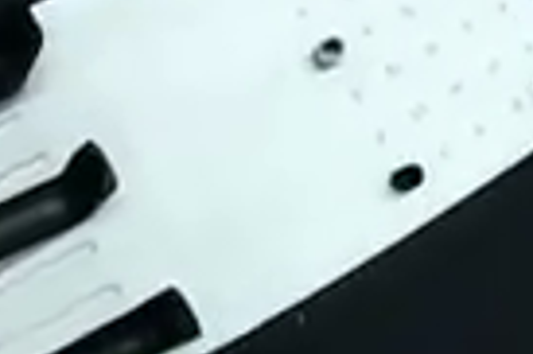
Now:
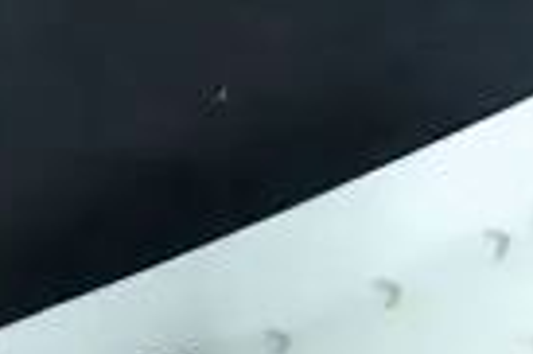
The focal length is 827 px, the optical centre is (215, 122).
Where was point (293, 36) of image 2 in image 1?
out of view
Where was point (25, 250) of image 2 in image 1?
out of view
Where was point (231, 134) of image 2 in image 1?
out of view
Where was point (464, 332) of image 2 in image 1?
out of view
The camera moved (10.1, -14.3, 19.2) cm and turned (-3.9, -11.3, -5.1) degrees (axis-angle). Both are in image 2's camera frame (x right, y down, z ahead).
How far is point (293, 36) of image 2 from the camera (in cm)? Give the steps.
Same point in image 1: out of view, so can't triangulate
Depth by eye ≈ 14.9 cm
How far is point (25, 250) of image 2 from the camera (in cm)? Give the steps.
Same point in image 1: out of view, so can't triangulate
Depth by eye ≈ 15.1 cm
